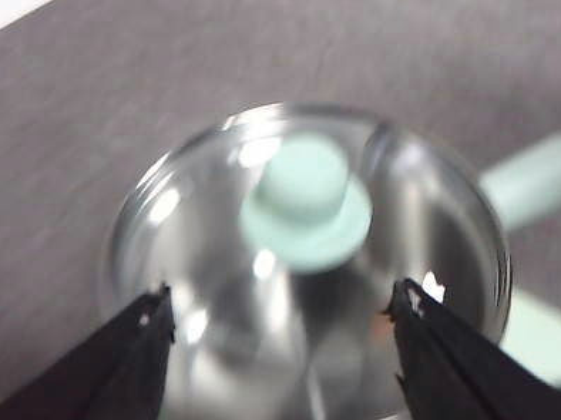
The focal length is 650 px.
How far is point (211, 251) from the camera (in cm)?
29.7
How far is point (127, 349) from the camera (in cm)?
9.5
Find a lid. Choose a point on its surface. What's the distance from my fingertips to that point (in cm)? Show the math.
Where the fingertips would meet: at (288, 302), depth ≈ 12.3 cm
Lid: at (279, 225), depth ≈ 24.3 cm
Ahead = object depth - fingertip depth = 24.3 - 12.3 = 12.0 cm
Right of the fingertips ≈ -0.2 cm
Down from the fingertips ≈ 0.0 cm
Total distance = sqrt(ahead^2 + right^2 + down^2) = sqrt(12.0^2 + (-0.2)^2 + 0.0^2) = 12.0 cm
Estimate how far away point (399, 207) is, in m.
0.292
